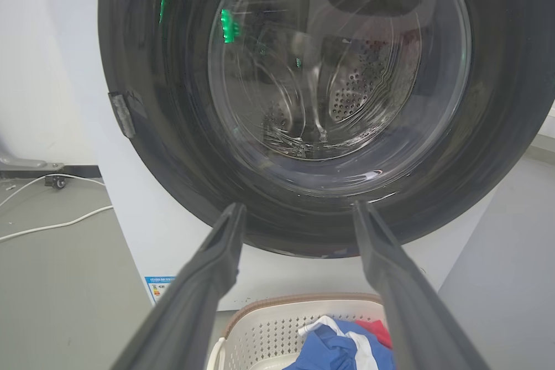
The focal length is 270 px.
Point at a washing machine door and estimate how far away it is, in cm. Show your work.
Position in the image: (513, 138)
Opposite edges: (121, 129), (539, 129)
Size in pixels = 539 - 121 = 418 px
True size: about 47.9 cm
Depth = focal length * true size / size in pixels = 270 * 47.9 / 418 = 30.9 cm
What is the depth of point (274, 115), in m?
0.38
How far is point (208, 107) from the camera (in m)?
0.33
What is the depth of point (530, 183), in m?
1.15
